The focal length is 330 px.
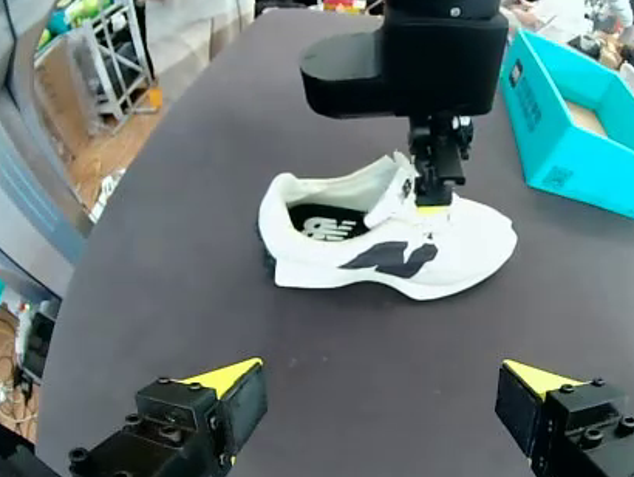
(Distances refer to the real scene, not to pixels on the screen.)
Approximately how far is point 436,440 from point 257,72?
67.8 cm

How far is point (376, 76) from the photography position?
154 millimetres

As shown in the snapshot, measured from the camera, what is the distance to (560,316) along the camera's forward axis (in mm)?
321

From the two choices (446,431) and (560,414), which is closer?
(560,414)

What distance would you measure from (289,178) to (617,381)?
1.604ft

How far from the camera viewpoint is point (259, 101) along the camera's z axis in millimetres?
540

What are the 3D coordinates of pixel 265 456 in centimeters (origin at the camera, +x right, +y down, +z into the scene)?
(-6.2, 21.1, 26.8)

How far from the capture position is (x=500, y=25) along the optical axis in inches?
4.57

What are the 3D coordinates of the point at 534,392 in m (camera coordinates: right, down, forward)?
(0.058, 0.044, 0.068)

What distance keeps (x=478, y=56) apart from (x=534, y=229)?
0.355 metres

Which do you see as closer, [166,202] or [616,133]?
[166,202]

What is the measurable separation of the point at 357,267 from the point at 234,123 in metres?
0.350

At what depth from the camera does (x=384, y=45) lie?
0.141m

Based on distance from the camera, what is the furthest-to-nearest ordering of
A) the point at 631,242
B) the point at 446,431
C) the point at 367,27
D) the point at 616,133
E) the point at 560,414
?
the point at 367,27 > the point at 616,133 > the point at 631,242 > the point at 446,431 > the point at 560,414

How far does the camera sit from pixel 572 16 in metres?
1.211

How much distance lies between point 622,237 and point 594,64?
1.449ft

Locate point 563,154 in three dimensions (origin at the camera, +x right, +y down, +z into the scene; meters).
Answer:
(0.343, -0.126, 0.354)

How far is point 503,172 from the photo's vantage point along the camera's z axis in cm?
44.6

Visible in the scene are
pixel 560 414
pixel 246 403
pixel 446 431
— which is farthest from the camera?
pixel 446 431

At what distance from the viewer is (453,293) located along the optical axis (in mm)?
348

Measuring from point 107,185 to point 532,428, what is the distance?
3.960 feet

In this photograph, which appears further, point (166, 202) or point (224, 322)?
point (166, 202)

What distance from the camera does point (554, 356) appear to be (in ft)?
0.970
